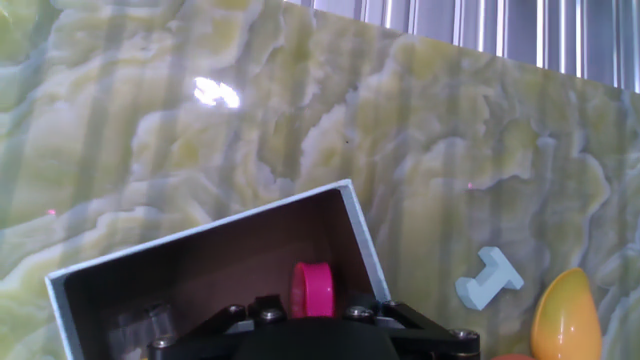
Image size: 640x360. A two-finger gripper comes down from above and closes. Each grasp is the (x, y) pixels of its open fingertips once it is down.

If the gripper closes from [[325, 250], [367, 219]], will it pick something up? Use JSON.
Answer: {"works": true}

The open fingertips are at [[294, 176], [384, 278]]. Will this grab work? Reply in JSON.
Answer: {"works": false, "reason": "blocked"}

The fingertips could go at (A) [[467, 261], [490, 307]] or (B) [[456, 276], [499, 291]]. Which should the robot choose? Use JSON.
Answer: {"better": "A", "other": "finger_hits_object"}

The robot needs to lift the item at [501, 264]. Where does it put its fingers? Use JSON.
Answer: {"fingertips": [[463, 255], [499, 307]]}

